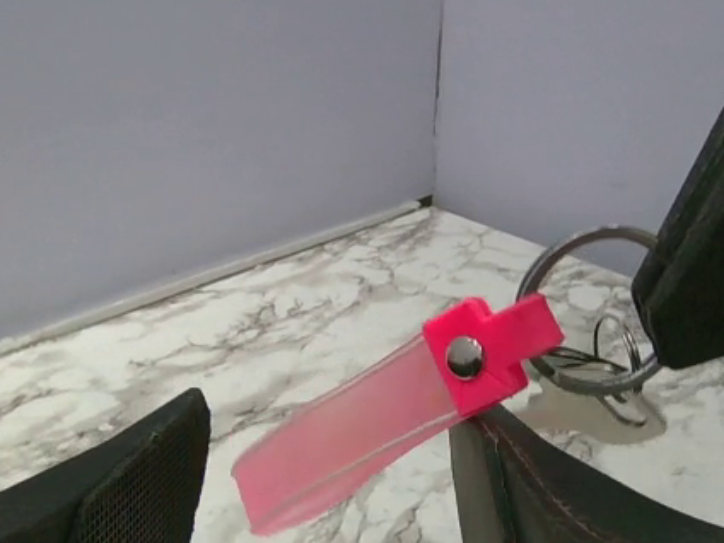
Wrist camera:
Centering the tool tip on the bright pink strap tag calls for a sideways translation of 0.006 m to the right.
